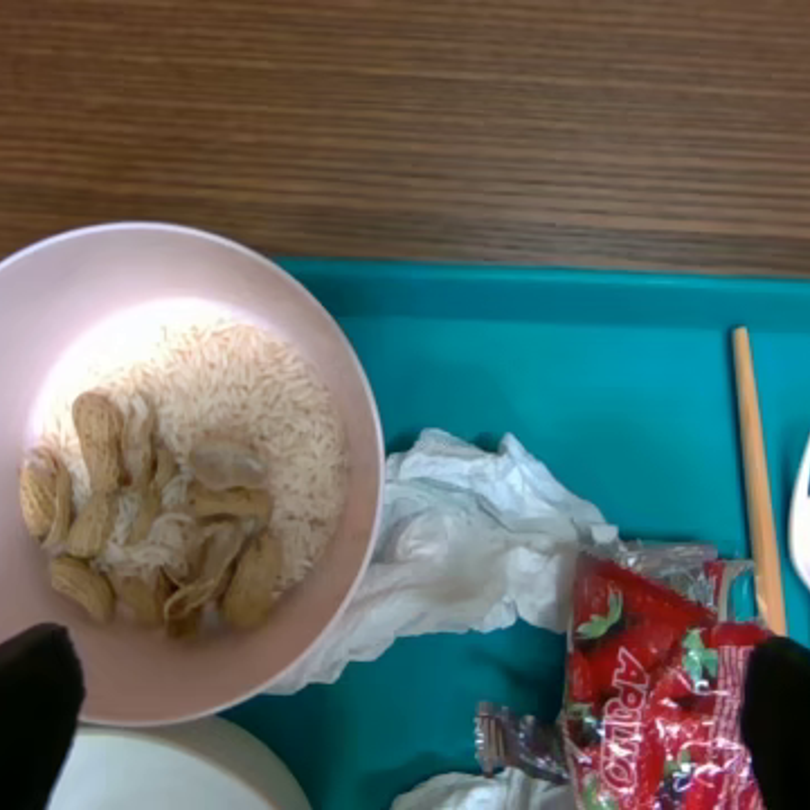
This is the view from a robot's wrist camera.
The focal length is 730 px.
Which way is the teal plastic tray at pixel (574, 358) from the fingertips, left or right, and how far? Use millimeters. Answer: right by 49 mm
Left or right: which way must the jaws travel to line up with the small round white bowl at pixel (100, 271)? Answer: left
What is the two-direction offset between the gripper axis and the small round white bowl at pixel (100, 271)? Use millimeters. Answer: left by 81 mm; up by 21 mm
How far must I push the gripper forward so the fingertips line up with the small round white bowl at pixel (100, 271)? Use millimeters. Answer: 115 mm
